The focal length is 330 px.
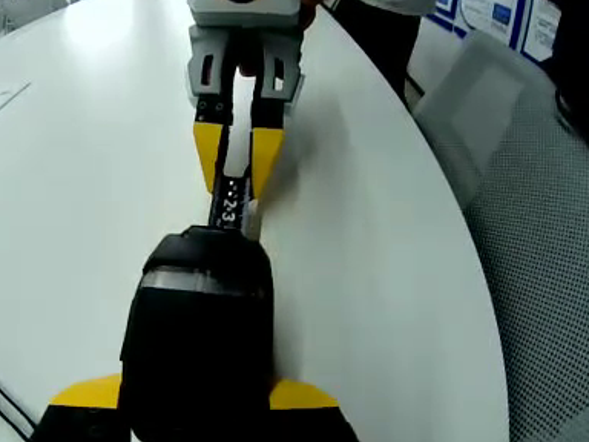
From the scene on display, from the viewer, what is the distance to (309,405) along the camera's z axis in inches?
3.54

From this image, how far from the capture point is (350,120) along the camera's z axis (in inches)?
13.90

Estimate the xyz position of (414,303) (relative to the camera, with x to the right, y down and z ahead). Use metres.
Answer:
(0.083, 0.052, 0.202)

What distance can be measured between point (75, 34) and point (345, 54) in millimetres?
648

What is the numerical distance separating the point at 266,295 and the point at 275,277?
9.8 centimetres

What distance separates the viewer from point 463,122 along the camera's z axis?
0.342 meters

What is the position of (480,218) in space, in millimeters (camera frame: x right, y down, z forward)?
(203, -4, 305)

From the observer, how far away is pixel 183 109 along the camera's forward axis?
1.050 feet

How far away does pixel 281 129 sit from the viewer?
0.211 meters

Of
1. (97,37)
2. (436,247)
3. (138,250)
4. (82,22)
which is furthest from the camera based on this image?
(82,22)

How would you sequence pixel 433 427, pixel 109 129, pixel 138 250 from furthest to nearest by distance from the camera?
pixel 109 129 > pixel 138 250 > pixel 433 427

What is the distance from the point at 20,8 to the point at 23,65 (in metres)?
0.980

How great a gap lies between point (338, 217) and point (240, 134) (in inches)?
5.04

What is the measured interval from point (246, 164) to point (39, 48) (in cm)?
69.6

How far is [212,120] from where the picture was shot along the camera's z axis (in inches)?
8.12

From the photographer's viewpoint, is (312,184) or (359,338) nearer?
(359,338)

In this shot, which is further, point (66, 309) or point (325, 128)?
point (325, 128)

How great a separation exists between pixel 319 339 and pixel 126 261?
0.128 m

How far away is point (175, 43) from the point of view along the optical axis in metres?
0.496

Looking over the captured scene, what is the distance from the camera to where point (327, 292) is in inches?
7.73

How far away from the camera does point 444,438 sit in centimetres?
14.3

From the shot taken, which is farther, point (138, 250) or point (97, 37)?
point (97, 37)

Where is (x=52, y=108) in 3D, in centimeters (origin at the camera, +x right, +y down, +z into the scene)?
(-29.2, -14.9, 30.4)
